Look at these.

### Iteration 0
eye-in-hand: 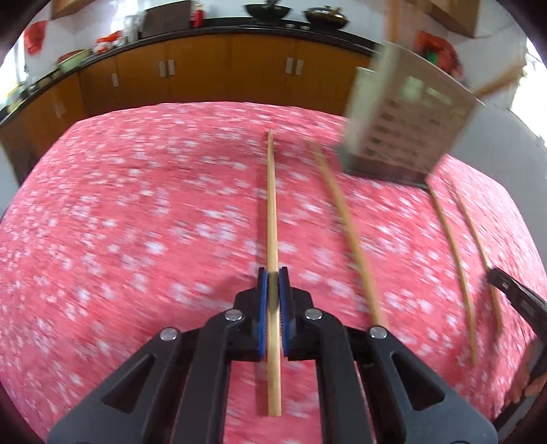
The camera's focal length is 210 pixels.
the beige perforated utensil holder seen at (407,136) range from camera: 0.163 m
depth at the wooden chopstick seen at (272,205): 0.160 m
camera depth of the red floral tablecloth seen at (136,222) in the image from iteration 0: 0.140 m

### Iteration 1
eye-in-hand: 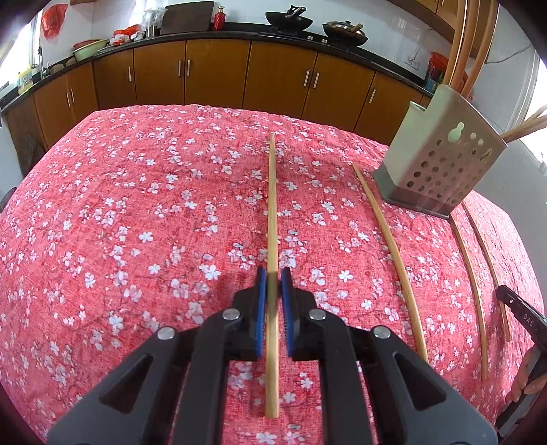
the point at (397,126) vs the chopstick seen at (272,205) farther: The point at (397,126)

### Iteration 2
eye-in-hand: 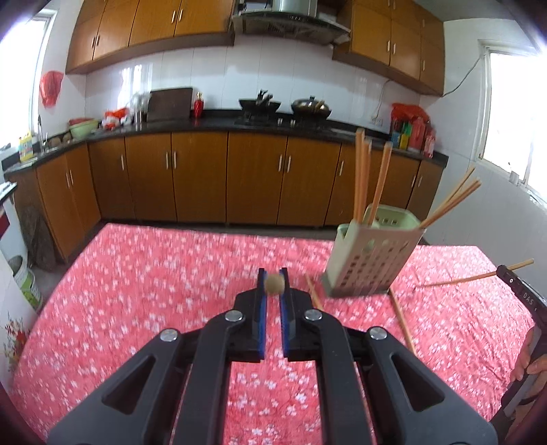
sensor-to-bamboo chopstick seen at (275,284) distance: 0.115 m
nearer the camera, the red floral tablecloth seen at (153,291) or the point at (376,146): The red floral tablecloth seen at (153,291)
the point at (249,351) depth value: 0.064 m

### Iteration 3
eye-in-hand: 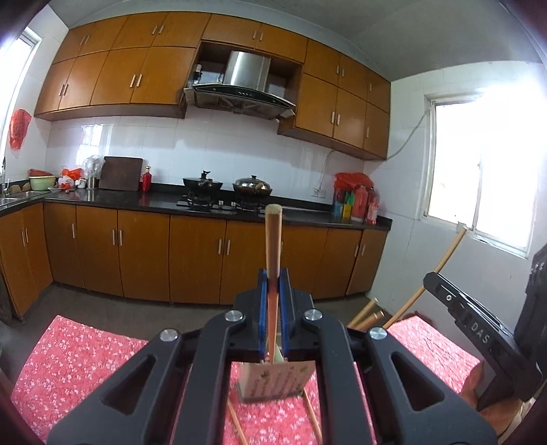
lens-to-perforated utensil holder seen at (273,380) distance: 0.278 m
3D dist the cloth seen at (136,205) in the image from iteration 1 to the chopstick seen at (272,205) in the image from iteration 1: 0.112 m
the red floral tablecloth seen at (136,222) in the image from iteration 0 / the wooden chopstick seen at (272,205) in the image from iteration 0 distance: 0.108 m
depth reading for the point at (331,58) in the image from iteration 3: 1.477 m
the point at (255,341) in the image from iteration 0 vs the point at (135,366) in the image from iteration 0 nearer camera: The point at (135,366) in the image from iteration 0
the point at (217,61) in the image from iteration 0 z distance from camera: 0.906 m
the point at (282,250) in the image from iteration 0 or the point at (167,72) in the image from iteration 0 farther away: The point at (167,72) in the image from iteration 0
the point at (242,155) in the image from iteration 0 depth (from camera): 0.203 m
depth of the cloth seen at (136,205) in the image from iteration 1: 0.145 m
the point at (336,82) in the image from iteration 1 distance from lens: 1.007 m
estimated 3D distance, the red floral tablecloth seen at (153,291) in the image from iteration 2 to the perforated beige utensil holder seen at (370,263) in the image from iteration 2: 0.335 m
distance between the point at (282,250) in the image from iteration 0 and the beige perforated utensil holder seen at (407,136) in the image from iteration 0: 0.164 m
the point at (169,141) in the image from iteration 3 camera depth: 1.582 m
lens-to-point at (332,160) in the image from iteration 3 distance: 2.130 m
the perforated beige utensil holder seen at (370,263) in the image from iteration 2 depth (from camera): 0.283 m
